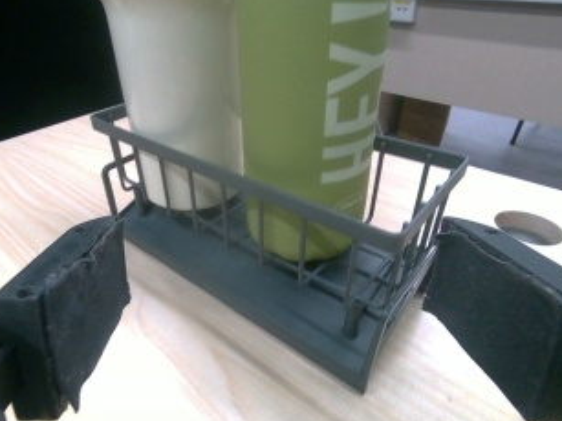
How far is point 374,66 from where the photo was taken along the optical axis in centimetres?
17.8

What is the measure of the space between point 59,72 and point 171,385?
0.70m

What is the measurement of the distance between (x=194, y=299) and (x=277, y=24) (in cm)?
18.1

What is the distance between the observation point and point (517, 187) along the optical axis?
0.40m

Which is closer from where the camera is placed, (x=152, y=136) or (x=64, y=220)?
(x=152, y=136)

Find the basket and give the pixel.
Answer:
(284, 264)

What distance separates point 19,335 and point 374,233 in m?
0.13

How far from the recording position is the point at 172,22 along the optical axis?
0.20 meters

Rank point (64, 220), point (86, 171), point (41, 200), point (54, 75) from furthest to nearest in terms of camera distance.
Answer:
point (54, 75), point (86, 171), point (41, 200), point (64, 220)

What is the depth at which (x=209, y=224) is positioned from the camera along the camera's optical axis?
0.857 feet

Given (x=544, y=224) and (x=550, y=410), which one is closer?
(x=550, y=410)

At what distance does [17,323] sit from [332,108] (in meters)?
0.15

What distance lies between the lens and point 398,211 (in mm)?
364

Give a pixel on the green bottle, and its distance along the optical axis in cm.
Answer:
[312,99], 17.5 cm

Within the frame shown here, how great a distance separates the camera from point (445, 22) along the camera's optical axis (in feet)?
4.78

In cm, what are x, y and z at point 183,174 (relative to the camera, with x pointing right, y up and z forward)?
(-6.2, 2.3, 25.0)

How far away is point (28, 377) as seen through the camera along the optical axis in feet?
0.21

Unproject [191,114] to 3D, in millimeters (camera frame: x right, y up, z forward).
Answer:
(-54, 57, 232)

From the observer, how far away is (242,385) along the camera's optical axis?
217 millimetres
